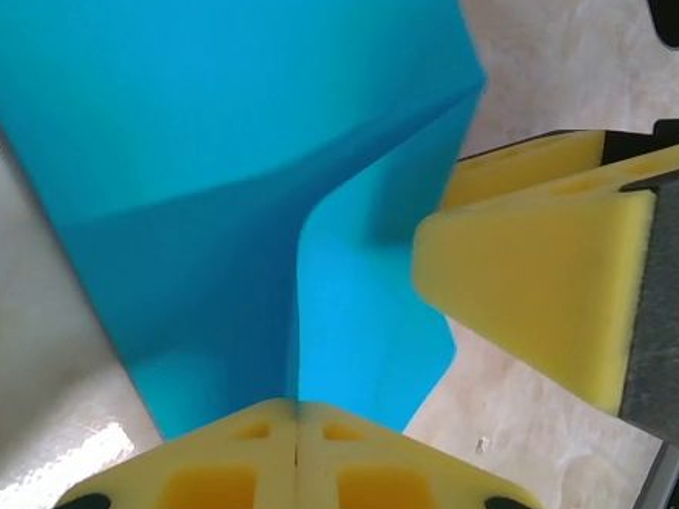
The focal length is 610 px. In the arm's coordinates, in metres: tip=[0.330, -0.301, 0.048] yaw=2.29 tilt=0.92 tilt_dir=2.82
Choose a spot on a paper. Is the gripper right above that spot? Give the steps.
Paper: at (195, 67)
Going straight down, the gripper lands at: (184, 390)
Offset right in the image ≈ 0.002 m
Offset up in the image ≈ 0.059 m
Image right, in the arm's axes = (cos(yaw), sin(yaw)) = (cos(2.29), sin(2.29)) = (-0.659, 0.752)
Image up, in the arm's axes = (-sin(yaw), cos(yaw)) = (-0.752, -0.659)
Move = offset right × image right + offset up × image up = 0.002 × (-0.659, 0.752) + 0.059 × (-0.752, -0.659) = (-0.046, -0.037) m
New position = tip + move = (0.330, -0.301) + (-0.046, -0.037) = (0.284, -0.338) m
Length of the move = √((-0.046)² + (-0.037)²) = 0.059 m
Lined up (within 0.02 m)? 0.059 ≥ 0.02, so no
